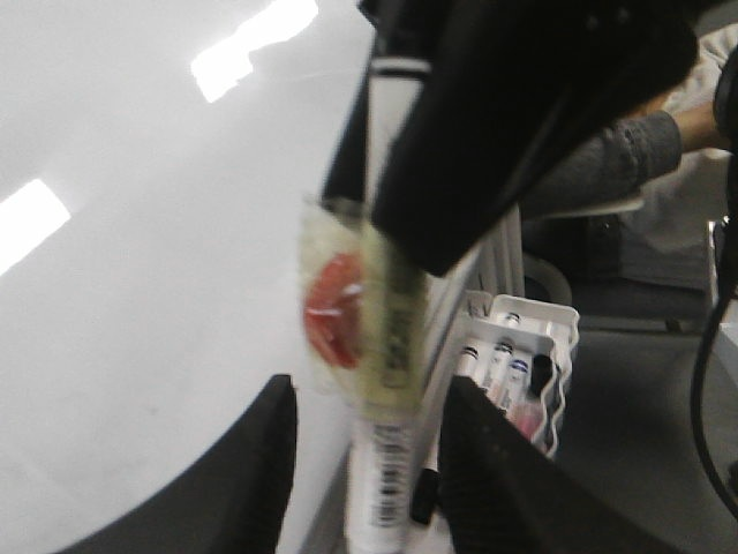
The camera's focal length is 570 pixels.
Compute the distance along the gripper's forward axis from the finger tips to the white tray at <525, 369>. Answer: About 28.7cm.
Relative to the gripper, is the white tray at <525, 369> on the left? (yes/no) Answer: No.
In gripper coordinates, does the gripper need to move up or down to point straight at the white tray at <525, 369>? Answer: Down.
